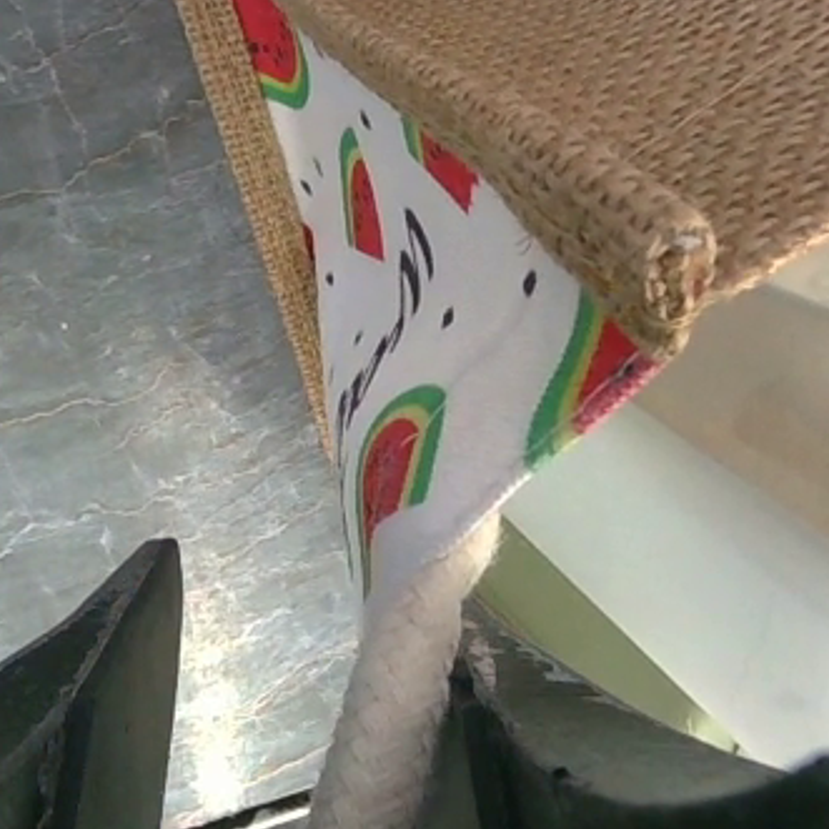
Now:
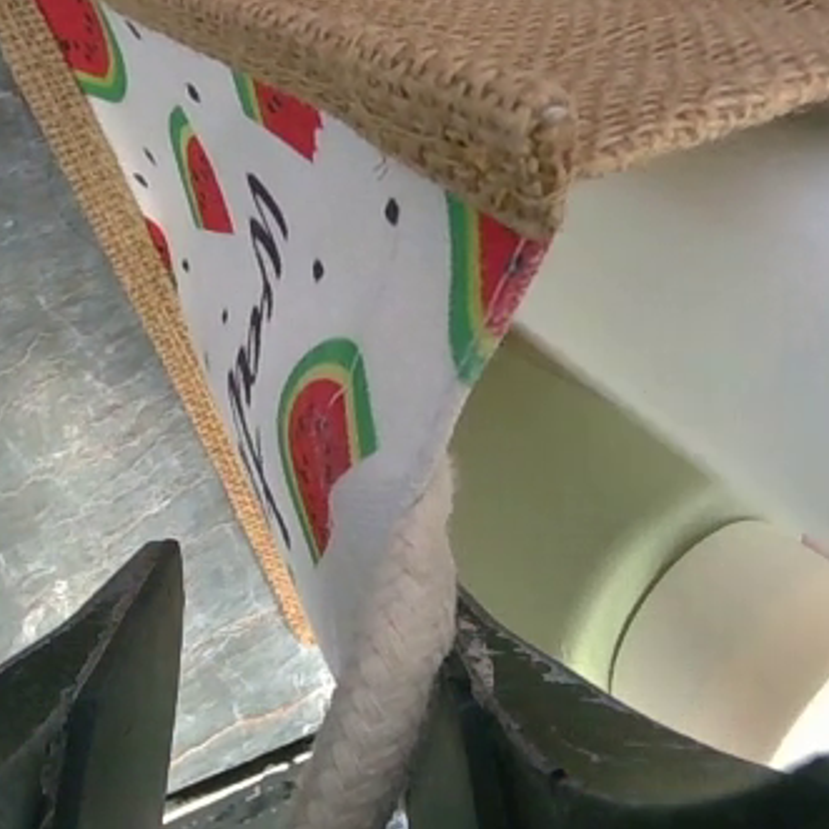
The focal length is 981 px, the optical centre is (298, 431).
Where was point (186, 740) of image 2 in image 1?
[283, 755]
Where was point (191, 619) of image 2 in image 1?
[298, 640]
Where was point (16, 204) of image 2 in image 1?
[154, 238]
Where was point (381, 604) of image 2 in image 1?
moved
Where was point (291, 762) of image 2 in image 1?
hidden
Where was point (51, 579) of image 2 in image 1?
hidden
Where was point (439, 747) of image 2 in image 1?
on the gripper
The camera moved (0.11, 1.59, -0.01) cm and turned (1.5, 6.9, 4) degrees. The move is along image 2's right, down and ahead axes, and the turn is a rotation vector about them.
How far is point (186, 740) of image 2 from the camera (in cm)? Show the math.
In image 1: (283, 755)
Lens distortion: small
Without the rotation = (283, 755) rotated by (-1.5, -6.9, -4) degrees = (188, 791)
Disparity in y = 791 - 740 = 51 px
Pixels from centre = 791 - 431 = 360 px
Depth = (focal length × move down - pixels from centre × move ahead) / disparity = (981 × 1.59 - 360 × (-0.01)) / 51 = (1559.79 - (-3.6)) / 51 = 1563.39 / 51 = 30.7 cm
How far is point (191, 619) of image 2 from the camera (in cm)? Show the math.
In image 1: (298, 640)
Lens distortion: small
Without the rotation = (298, 640) rotated by (-1.5, -6.9, -4) degrees = (195, 672)
Disparity in y = 672 - 619 = 53 px
Pixels from centre = 672 - 431 = 241 px
Depth = (focal length × move down - pixels from centre × move ahead) / disparity = (981 × 1.59 - 241 × (-0.01)) / 53 = (1559.79 - (-2.41)) / 53 = 1562.2 / 53 = 29.5 cm
